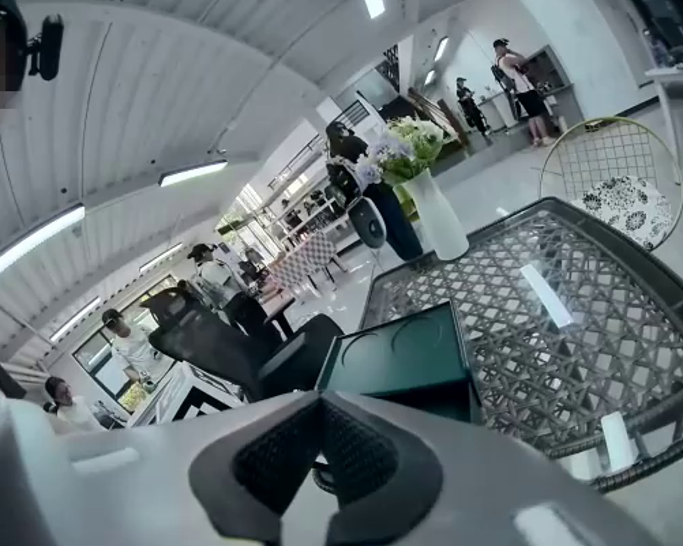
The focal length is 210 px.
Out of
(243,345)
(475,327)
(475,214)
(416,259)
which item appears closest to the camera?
(475,327)

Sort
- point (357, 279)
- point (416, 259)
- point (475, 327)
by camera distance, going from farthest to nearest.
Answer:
1. point (357, 279)
2. point (416, 259)
3. point (475, 327)

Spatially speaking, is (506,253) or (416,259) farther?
(416,259)

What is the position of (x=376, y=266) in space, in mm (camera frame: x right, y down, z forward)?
(439, -86, 2548)

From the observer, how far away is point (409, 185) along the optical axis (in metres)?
0.48

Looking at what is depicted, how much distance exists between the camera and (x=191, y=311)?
87.2 cm

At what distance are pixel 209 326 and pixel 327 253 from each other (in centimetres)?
211.8

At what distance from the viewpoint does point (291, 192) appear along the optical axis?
4.08 m

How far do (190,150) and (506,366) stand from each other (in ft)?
11.58

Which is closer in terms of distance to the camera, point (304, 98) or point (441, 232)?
point (441, 232)

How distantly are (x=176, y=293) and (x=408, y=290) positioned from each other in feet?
3.50

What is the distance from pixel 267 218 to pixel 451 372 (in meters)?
4.62

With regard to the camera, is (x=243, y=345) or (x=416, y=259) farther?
(x=243, y=345)

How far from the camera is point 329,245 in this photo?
298.6 cm

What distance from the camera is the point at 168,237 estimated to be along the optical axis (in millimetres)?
3397

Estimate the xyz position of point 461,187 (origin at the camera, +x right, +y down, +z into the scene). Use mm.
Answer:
(1864, -1343, 2905)

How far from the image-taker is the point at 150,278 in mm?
3737

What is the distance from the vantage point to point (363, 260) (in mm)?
3016

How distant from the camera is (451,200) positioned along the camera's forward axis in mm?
2723

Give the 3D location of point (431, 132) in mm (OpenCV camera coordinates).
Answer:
(211, -325, 416)

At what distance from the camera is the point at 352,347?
1.205 feet

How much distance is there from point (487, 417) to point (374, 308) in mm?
398

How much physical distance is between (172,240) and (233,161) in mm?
2137
